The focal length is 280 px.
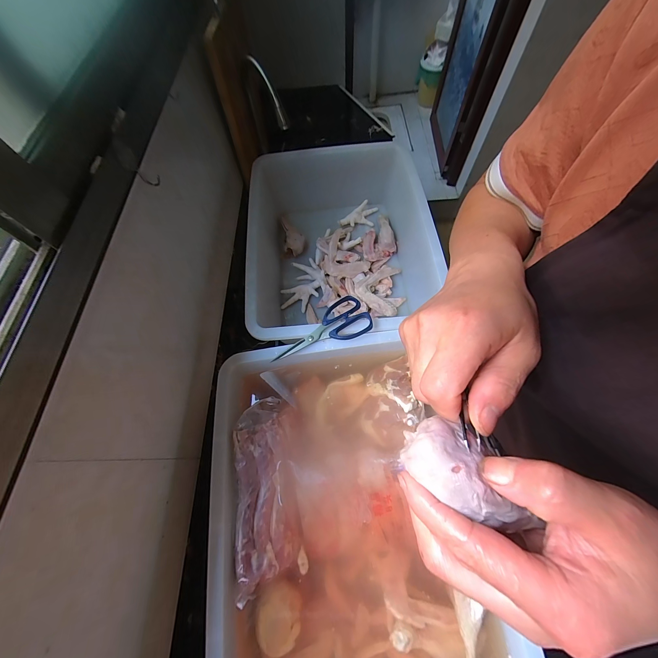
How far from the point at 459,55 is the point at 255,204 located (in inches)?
36.94

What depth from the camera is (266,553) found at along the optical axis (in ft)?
1.292

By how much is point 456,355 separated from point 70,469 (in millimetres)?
339

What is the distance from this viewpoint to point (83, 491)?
0.860 feet

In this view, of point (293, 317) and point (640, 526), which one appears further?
point (293, 317)

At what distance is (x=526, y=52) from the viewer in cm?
79.2

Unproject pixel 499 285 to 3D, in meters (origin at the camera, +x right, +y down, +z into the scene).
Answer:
(0.111, -0.028, 0.181)

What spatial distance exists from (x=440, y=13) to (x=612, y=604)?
1.582 metres

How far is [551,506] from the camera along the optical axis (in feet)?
0.390

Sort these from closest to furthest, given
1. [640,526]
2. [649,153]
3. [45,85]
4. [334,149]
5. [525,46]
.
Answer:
[640,526] < [649,153] < [45,85] < [334,149] < [525,46]

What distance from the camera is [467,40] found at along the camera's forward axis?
36.12 inches

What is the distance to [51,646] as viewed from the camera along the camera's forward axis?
229 mm

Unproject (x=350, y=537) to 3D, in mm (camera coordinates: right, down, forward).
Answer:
(33, 320, 430)

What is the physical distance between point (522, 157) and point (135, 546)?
56.6 centimetres

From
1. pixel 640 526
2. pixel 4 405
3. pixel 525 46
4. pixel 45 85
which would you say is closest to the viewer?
pixel 640 526

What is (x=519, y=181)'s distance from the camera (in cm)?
26.5

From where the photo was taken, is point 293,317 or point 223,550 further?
point 293,317

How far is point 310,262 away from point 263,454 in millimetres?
444

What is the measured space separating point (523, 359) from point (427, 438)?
73 mm

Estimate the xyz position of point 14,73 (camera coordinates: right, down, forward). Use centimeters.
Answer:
(-29.5, -23.9, 26.2)

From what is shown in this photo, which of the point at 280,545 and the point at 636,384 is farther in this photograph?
the point at 280,545

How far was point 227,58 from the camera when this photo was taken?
56.1 centimetres

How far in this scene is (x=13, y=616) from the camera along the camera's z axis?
0.680 ft
